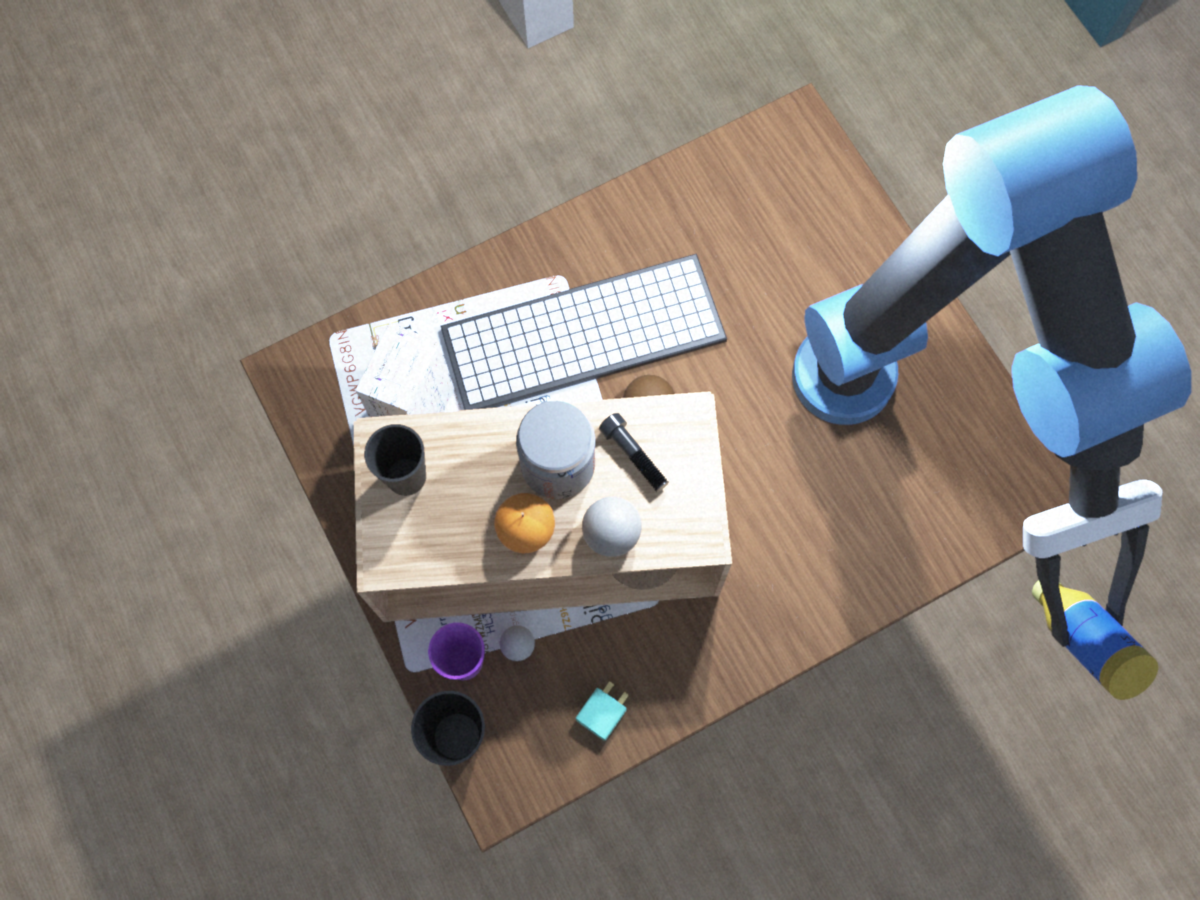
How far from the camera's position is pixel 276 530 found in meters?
2.654

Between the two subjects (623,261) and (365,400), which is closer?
(365,400)

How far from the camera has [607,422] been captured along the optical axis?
1.514m

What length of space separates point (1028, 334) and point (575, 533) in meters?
1.599

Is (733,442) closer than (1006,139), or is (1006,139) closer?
(1006,139)

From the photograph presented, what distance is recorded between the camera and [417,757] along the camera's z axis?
2517 millimetres

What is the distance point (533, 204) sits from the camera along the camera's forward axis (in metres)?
2.870

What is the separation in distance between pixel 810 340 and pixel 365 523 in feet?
1.905

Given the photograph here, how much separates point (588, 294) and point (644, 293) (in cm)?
7.5

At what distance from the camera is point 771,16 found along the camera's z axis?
9.878ft

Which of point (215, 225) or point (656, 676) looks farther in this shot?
point (215, 225)

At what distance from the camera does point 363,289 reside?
2.812 m

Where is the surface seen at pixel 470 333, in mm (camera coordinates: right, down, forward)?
(-171, -154, 1760)

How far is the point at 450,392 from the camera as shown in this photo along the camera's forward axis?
1737 mm

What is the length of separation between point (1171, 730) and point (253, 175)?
85.96 inches

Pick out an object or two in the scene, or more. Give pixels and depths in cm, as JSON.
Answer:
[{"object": "cup", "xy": [397, 458], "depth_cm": 152.2}, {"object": "keyboard", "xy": [582, 334], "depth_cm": 175.8}]

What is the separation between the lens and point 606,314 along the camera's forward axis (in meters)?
1.767

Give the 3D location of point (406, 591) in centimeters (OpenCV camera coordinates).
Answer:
(-24.1, 17.7, 166.5)
